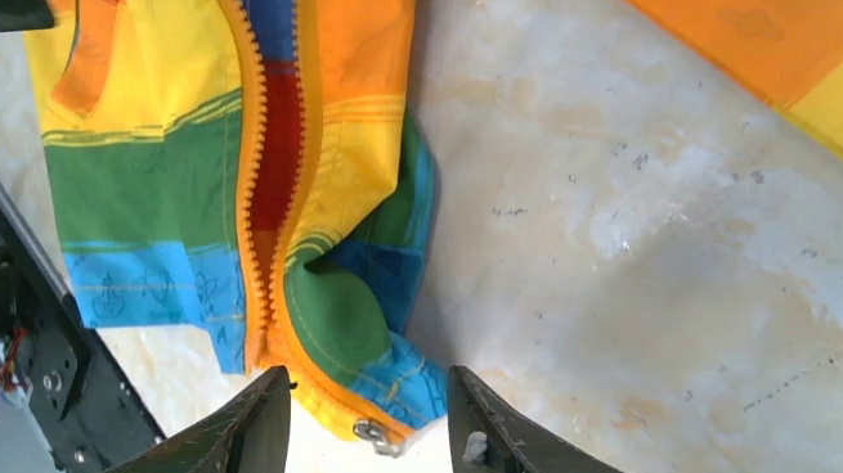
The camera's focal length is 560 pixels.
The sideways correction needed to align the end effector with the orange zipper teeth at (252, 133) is 39mm left.
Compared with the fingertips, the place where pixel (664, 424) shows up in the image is lower.
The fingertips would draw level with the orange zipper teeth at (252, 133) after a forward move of 80mm.
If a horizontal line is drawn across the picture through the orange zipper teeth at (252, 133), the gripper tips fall below it.
